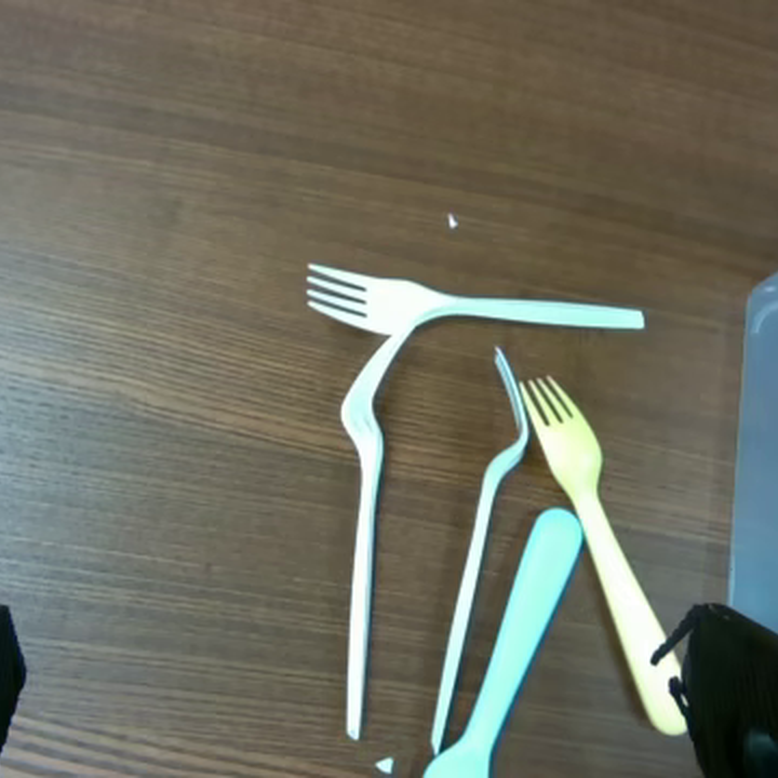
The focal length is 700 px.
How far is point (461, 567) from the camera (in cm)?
29.9
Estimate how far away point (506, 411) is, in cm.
32.0
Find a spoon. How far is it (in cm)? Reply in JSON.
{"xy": [558, 539], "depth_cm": 30.5}
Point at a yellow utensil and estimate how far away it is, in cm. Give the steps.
Pixel: (567, 439)
Edge pixels: (545, 381), (682, 731)
Size in the image = √((682 − 545)² + (731 − 381)²) = 376 px
Actual size ≈ 15.9 cm
Depth = focal length × actual size ÷ size in the image = 700 × 15.9 ÷ 376 = 29.6 cm
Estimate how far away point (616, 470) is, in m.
0.32
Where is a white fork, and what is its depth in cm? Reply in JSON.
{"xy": [385, 305], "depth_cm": 32.4}
